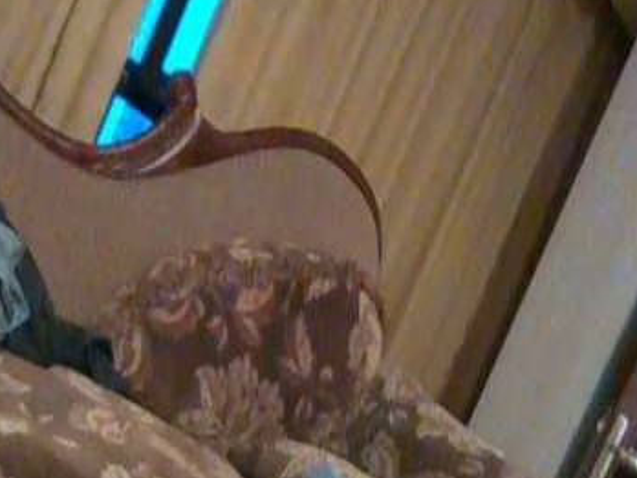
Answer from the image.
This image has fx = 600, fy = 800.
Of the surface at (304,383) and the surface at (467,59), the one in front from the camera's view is the surface at (304,383).
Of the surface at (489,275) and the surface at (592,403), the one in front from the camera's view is the surface at (592,403).
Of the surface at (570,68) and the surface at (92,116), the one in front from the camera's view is the surface at (92,116).
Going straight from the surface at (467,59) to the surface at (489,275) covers 3 ft.
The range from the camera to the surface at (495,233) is 11 ft.
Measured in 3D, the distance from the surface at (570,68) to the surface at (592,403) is 5 ft.
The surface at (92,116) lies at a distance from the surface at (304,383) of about 3 ft.
